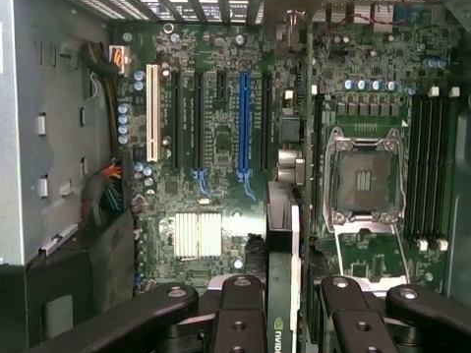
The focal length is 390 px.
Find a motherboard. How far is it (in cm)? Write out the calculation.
Location: (212, 120)
Edge pixels: (120, 147), (450, 147)
Apparent size = 450 − 120 = 330 px
Real size ≈ 31.2 cm
Depth = focal length × real size ÷ apparent size = 390 × 31.2 ÷ 330 = 36.9 cm
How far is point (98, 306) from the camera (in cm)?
26.2
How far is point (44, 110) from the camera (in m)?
0.23
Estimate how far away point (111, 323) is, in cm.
8.4
